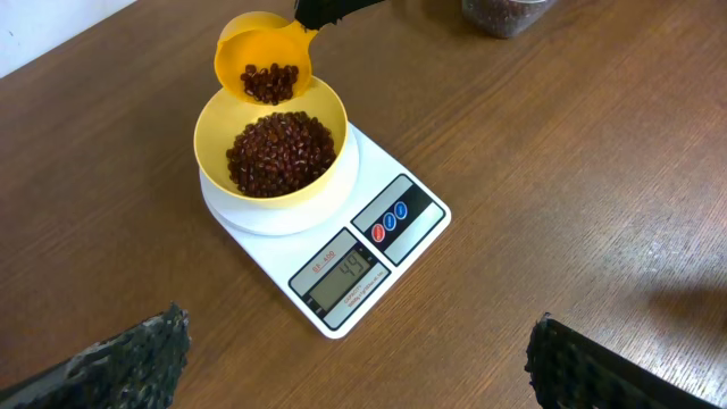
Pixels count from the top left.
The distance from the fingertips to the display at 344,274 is 21.3 cm.
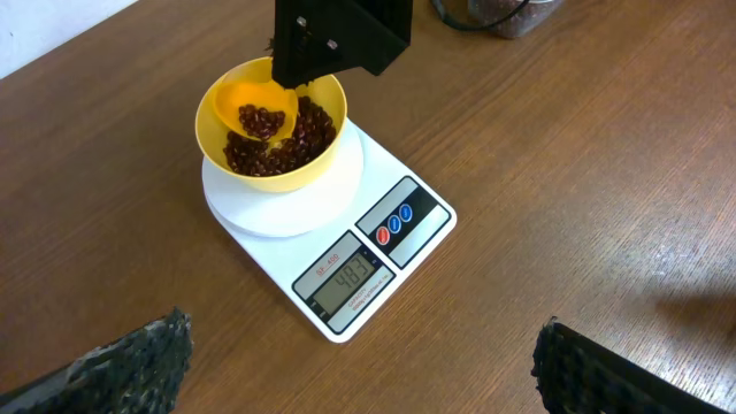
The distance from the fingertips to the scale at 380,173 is 25.3 cm.
